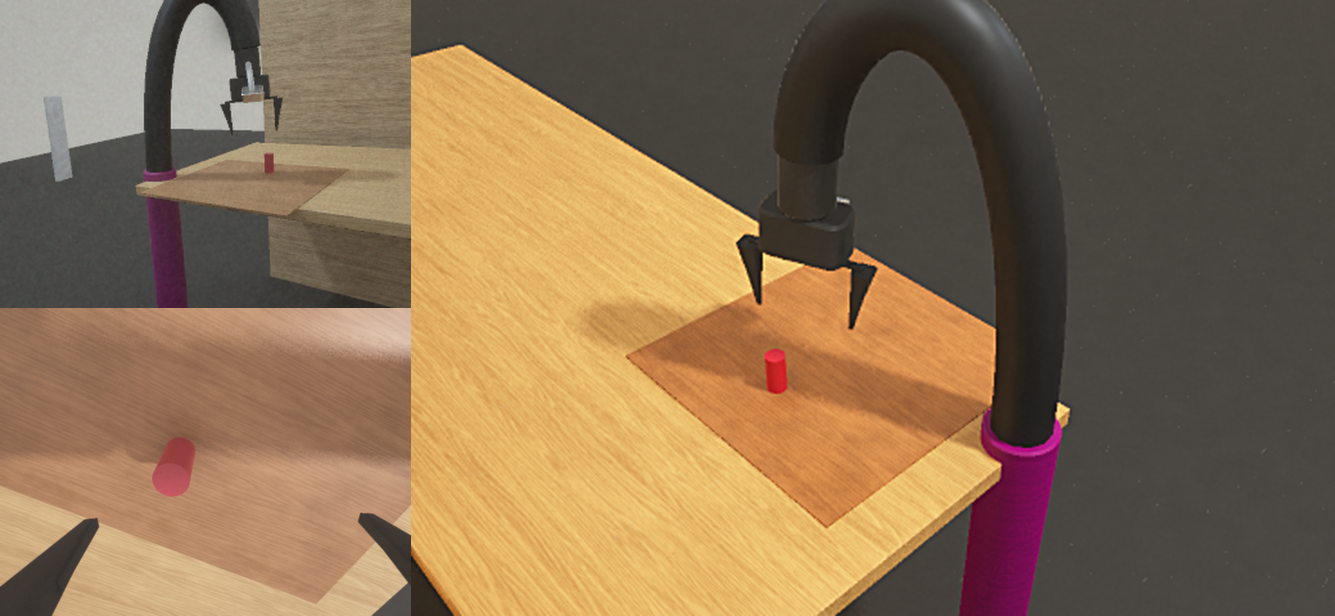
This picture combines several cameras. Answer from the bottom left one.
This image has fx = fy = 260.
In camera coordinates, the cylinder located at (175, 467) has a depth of six inches.
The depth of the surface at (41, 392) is eight inches.
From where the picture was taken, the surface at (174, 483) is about seven inches away.
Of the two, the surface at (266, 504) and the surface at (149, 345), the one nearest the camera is the surface at (149, 345).
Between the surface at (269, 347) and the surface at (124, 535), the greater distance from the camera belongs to the surface at (124, 535).
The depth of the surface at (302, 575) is ten inches.
